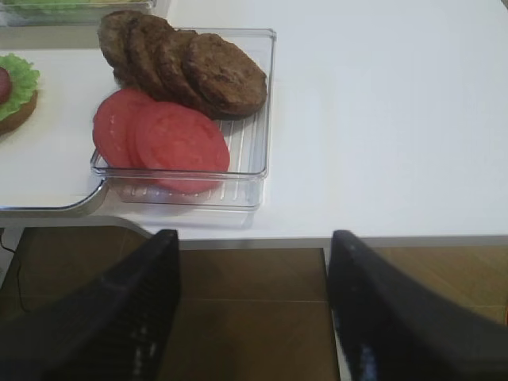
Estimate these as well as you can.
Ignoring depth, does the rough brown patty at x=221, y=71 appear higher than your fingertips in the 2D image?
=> yes
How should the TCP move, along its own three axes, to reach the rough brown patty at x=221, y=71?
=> left 3cm, up 3cm, forward 28cm
